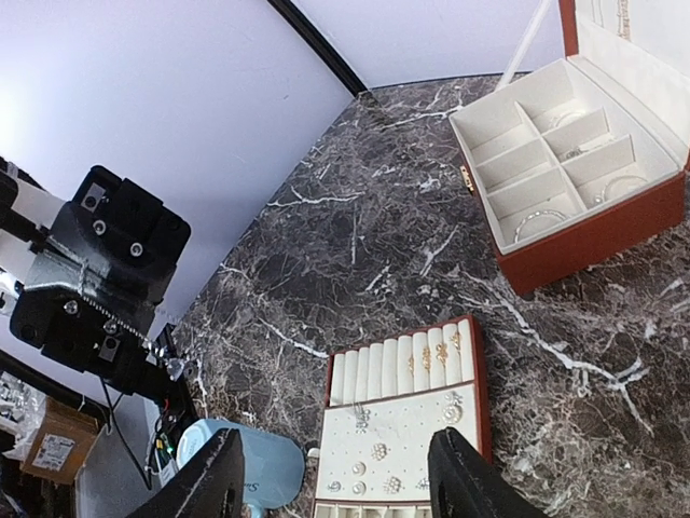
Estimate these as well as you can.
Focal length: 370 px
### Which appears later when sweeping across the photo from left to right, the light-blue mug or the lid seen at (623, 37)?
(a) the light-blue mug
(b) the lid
b

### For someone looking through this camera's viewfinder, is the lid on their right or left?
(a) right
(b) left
a

